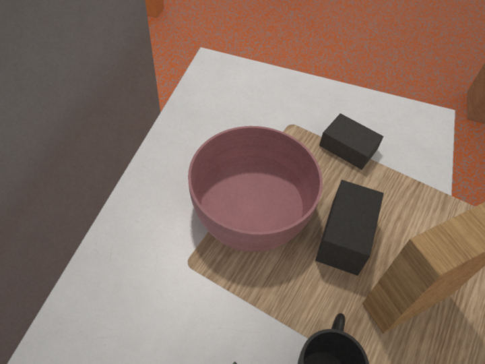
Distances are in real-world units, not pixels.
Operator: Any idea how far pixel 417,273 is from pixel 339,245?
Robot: 14 centimeters
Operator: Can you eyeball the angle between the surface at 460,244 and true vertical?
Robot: 90°
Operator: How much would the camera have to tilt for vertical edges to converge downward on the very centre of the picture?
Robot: 36°
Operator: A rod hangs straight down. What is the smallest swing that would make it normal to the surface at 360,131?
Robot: 0°
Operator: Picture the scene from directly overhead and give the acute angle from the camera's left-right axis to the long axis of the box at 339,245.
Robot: 70°
